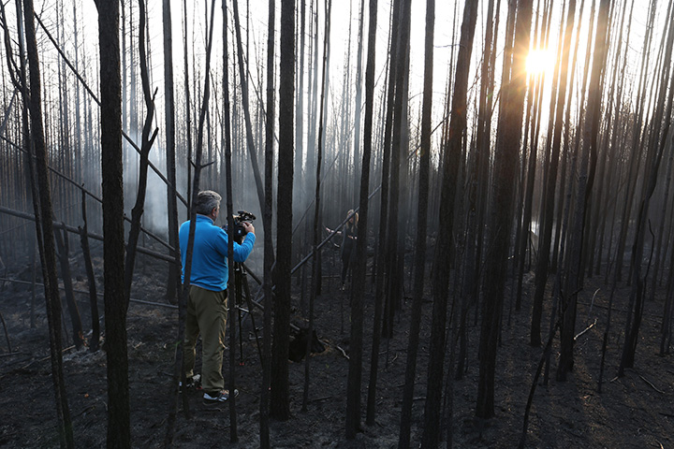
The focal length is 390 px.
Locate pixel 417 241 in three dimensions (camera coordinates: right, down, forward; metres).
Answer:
(0.37, 0.08, 1.81)

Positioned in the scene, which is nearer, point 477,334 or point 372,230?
point 477,334

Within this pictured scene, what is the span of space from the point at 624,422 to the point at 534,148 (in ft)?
7.69

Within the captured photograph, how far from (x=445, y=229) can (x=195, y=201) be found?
95cm

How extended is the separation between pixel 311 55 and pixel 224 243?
13.7ft

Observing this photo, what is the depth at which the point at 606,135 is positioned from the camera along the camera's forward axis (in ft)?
17.2

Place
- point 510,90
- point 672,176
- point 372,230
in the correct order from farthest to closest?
point 372,230, point 672,176, point 510,90

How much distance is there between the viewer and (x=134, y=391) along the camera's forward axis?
2.93m

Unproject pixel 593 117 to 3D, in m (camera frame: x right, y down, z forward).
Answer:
(1.74, -0.73, 2.66)

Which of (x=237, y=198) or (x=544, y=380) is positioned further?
(x=237, y=198)

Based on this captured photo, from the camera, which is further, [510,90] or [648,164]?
[648,164]

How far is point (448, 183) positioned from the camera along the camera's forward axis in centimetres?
155

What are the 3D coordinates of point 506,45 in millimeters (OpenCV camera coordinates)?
(982, -1036, 2271)

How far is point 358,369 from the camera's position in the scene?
6.99ft

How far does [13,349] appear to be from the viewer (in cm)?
385

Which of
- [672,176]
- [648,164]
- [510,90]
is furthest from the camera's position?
[672,176]

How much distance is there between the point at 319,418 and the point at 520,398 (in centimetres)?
140

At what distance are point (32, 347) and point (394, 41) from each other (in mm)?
4359

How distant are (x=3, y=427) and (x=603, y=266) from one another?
32.1 ft

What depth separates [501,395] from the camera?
275 cm

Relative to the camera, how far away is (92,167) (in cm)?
1226

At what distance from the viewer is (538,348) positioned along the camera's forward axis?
3664 millimetres

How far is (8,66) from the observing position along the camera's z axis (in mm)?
1274
